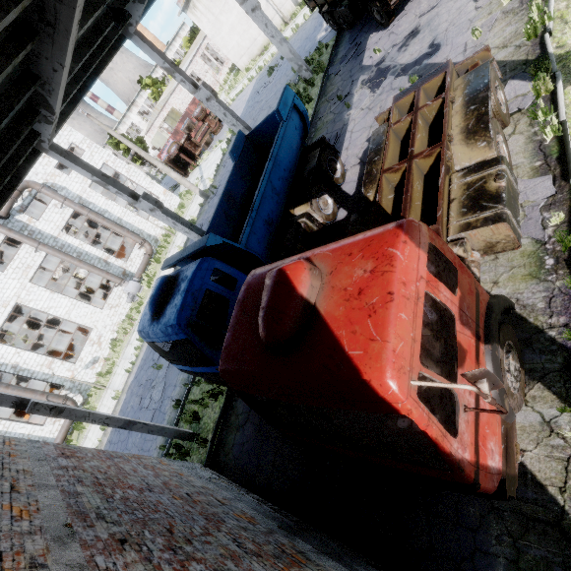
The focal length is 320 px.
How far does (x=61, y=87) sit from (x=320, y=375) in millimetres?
9053

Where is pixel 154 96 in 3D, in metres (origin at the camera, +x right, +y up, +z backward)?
(-24.04, 34.52, -58.90)

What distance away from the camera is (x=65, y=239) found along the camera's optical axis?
25165 mm

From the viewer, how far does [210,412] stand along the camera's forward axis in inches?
426

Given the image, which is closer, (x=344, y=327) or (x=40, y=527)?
(x=344, y=327)

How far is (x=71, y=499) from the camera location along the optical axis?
4.62 metres

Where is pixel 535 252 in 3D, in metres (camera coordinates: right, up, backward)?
(4.41, 0.58, -5.49)

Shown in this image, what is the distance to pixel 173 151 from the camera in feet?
104

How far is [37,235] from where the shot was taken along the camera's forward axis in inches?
948

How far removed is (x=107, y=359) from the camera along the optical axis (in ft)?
79.1

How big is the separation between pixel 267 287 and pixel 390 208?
14.5 feet

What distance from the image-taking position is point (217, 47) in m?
47.7

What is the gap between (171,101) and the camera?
4456 centimetres

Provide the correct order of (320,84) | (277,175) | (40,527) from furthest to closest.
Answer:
1. (320,84)
2. (277,175)
3. (40,527)

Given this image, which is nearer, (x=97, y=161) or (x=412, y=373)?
(x=412, y=373)

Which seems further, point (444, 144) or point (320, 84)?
point (320, 84)

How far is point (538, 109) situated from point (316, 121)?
33.8 ft

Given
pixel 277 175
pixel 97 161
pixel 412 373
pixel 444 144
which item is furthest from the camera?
pixel 97 161

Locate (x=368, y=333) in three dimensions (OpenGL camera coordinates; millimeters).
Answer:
(718, -412, -2690)

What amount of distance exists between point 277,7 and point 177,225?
97.4ft

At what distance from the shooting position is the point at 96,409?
67.5 ft

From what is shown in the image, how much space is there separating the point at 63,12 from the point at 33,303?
23.3m

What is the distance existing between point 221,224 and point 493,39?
369 inches
